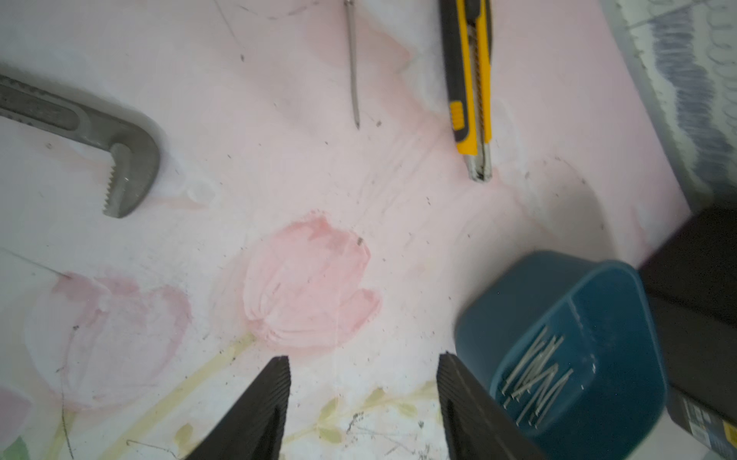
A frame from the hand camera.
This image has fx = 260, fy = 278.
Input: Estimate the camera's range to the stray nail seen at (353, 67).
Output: 0.175 m
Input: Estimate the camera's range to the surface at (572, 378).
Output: 0.319 m
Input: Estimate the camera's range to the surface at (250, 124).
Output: 0.167 m
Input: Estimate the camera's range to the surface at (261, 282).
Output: 0.192 m
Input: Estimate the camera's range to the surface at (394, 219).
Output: 0.210 m
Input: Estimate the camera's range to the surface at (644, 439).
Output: 0.273 m
